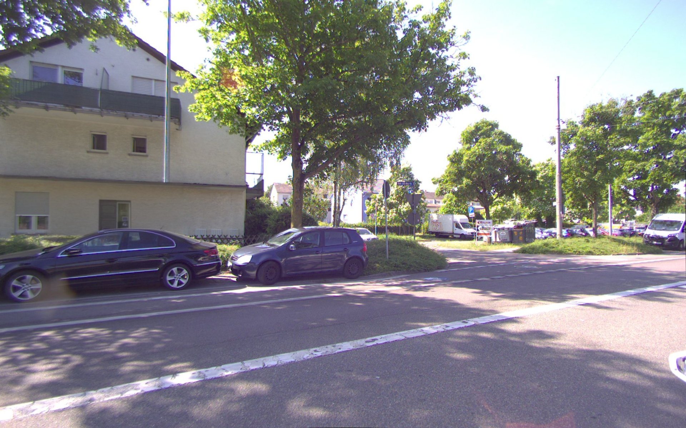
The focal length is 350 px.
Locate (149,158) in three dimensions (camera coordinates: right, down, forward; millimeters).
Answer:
(-9351, -2685, 16786)

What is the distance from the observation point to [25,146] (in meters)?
15.0

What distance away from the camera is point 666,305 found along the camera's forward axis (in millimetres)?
6282

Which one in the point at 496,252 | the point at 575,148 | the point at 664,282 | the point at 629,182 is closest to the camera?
the point at 664,282

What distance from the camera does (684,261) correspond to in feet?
44.5

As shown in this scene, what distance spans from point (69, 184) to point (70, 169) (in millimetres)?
617

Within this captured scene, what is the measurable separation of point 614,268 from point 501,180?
68.4 feet

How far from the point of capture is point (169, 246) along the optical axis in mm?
8322

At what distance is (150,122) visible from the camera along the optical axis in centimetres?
1641

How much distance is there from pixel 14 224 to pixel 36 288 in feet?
36.8

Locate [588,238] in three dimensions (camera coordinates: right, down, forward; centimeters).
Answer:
(1498, 131, 2168)

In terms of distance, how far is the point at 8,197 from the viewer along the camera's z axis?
1477cm

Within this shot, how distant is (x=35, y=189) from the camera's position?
49.8 ft

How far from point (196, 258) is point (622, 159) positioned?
32.1m

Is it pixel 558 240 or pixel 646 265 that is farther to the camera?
pixel 558 240

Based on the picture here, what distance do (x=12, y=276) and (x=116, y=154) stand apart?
10994 mm

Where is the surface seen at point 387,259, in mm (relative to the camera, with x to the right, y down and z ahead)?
(1421, 1407, 11972)

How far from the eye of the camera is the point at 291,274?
1035 centimetres

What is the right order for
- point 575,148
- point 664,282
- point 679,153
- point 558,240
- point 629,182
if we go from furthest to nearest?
1. point 629,182
2. point 679,153
3. point 575,148
4. point 558,240
5. point 664,282

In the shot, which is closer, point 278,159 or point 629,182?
point 278,159

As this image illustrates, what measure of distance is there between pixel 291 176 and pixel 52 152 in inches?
436

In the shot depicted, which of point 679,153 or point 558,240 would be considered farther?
point 679,153

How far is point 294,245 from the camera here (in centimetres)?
963
